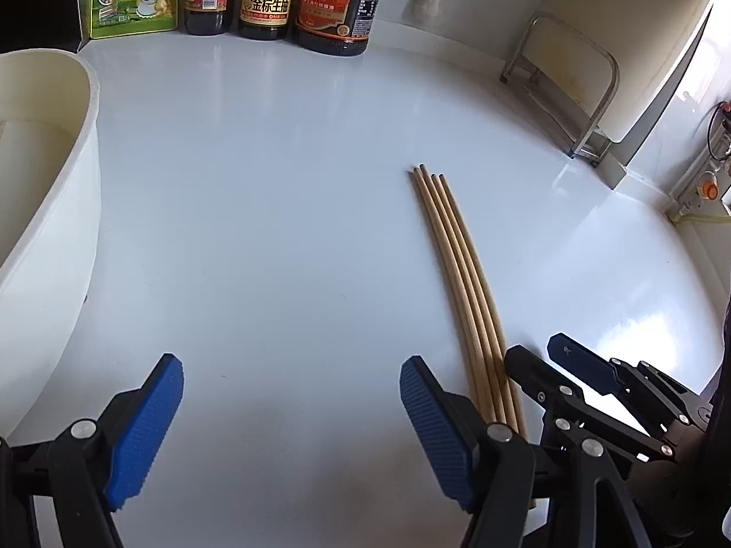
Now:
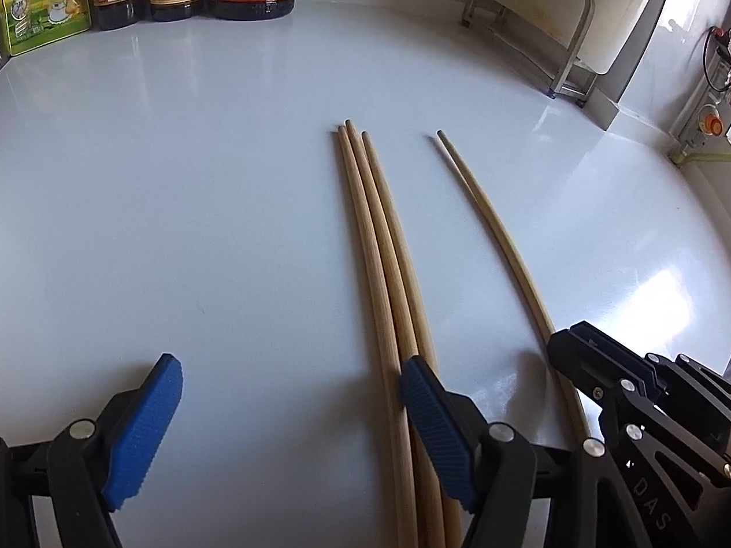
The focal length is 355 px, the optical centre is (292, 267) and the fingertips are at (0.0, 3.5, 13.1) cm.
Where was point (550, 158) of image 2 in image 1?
[563, 209]
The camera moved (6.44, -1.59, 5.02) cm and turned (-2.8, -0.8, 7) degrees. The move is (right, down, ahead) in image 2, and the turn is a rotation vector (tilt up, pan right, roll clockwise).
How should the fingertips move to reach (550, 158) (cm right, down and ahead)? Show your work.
In image 1: (563, 209)
Lens distortion: too large to triangulate
Depth by eye ≈ 22.8 cm
Right of the camera ≈ 21.6 cm
Down from the camera ≈ -9.2 cm
From the fingertips = (right, down, depth) - fingertips = (21.6, -9.2, 22.8) - (0.0, 3.5, 13.1) = (21.6, -12.7, 9.7) cm
Is that point where the fingertips would close? no
